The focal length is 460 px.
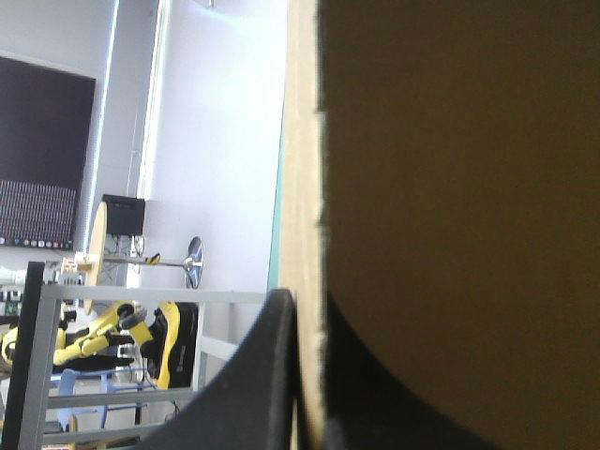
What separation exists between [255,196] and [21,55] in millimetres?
2637

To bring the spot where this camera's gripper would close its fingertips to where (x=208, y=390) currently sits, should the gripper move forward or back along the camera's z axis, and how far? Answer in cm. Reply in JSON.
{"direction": "back", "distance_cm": 4.6}

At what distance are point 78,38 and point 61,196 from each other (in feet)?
4.430

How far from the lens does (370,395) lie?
0.234ft

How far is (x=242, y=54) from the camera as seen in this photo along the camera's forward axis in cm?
288.3

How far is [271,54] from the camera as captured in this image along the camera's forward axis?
253.9 centimetres

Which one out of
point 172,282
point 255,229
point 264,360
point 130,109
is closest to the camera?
point 264,360

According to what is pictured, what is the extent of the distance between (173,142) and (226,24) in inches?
43.79

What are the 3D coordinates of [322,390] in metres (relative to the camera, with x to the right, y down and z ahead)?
(0.004, 0.030, 0.074)

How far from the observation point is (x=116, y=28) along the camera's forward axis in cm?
415.6

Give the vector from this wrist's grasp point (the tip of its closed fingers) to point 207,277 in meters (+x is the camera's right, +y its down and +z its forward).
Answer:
(-0.547, 0.438, 2.740)

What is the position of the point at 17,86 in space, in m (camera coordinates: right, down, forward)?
(-2.229, -0.923, 3.747)

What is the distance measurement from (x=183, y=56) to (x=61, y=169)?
54.03 inches

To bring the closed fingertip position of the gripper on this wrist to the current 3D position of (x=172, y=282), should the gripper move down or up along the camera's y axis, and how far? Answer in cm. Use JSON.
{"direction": "down", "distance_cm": 54.2}

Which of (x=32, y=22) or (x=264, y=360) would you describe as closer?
(x=264, y=360)

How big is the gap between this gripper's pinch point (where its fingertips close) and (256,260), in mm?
2265

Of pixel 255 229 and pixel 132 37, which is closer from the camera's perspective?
pixel 255 229

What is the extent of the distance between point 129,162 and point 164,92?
2.412 ft

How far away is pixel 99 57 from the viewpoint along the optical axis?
404.9 cm

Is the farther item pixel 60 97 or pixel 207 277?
pixel 60 97

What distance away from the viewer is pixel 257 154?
2.515 m

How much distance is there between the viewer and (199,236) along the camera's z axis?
3.082m

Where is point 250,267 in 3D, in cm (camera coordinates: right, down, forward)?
(-23.5, 34.1, 240.0)

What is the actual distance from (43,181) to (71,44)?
118.4cm

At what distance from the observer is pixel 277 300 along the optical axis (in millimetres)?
107

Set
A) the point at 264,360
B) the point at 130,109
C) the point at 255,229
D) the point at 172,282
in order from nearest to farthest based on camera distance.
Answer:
1. the point at 264,360
2. the point at 255,229
3. the point at 172,282
4. the point at 130,109

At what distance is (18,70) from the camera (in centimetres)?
375.9
